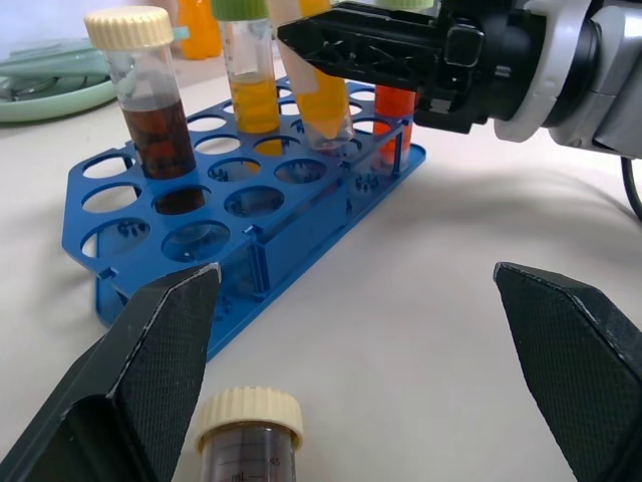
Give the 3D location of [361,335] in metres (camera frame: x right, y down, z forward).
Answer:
(0.018, 0.043, 0.178)

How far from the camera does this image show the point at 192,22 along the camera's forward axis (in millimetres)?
549

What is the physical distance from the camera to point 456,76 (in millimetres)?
171

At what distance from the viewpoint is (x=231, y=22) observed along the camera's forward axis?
217 millimetres

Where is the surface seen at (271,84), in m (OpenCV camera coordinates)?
(-0.031, -0.099, 0.251)

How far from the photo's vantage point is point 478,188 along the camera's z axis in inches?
10.71

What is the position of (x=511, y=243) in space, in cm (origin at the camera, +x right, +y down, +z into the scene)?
(10.8, 0.1, 22.2)

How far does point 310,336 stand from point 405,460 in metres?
0.06

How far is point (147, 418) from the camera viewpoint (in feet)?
0.21

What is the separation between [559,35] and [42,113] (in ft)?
1.51

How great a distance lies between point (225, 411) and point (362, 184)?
0.544 feet

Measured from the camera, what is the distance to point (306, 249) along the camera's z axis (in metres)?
0.22

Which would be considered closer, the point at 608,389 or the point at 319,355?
the point at 608,389

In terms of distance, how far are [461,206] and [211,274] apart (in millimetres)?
200

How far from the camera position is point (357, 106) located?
0.947 ft

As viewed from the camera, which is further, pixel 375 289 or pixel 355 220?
pixel 355 220

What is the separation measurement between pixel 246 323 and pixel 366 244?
8.5cm

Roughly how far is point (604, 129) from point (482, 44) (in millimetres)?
72

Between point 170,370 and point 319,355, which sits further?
point 319,355

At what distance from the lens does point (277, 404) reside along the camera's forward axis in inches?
5.13

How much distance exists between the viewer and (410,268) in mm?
212

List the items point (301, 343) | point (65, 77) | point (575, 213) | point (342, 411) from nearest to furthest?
point (342, 411) → point (301, 343) → point (575, 213) → point (65, 77)

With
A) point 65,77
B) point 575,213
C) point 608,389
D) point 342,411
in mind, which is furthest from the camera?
point 65,77
